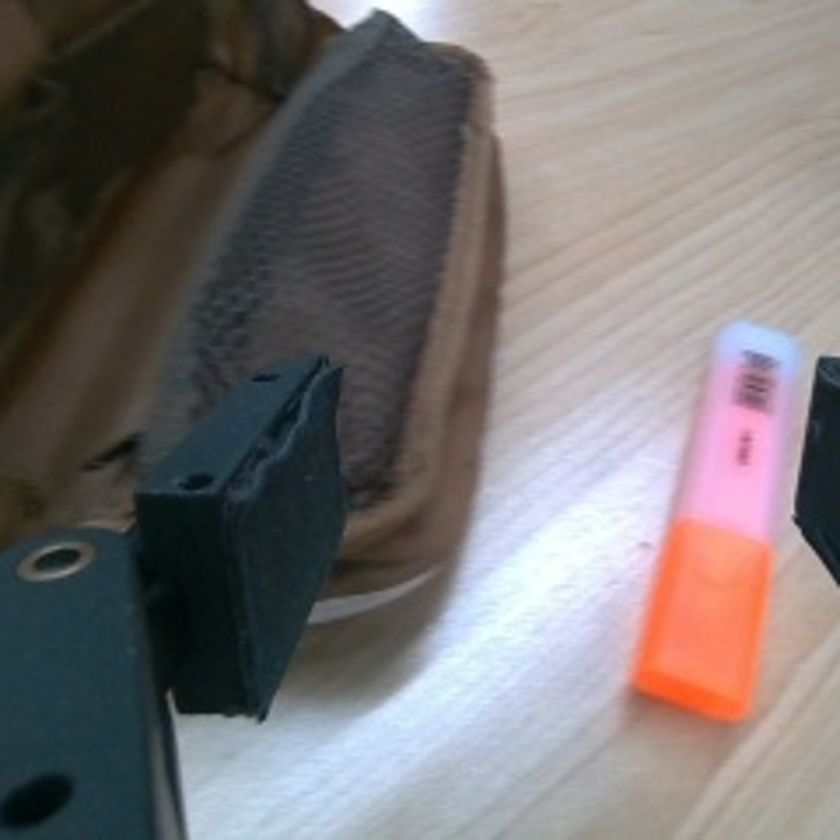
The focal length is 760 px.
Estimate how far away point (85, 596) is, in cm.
6.6
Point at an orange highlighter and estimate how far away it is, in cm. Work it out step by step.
Pixel: (712, 586)
Endpoints: (676, 507), (771, 529)
Apparent size = sqrt((771 - 676)^2 + (529 - 507)^2) = 98 px
True size: about 2.3 cm
Depth = focal length * true size / apparent size = 760 * 2.3 / 98 = 17.8 cm
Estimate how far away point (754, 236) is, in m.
0.29
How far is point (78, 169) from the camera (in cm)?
20.1
